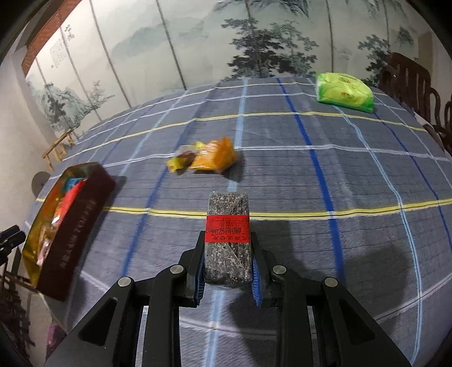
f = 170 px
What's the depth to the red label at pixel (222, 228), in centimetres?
10.1
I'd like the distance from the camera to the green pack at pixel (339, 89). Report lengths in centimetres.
26.2
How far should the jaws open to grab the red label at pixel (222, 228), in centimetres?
1.7
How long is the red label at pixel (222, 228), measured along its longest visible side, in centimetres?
2.6
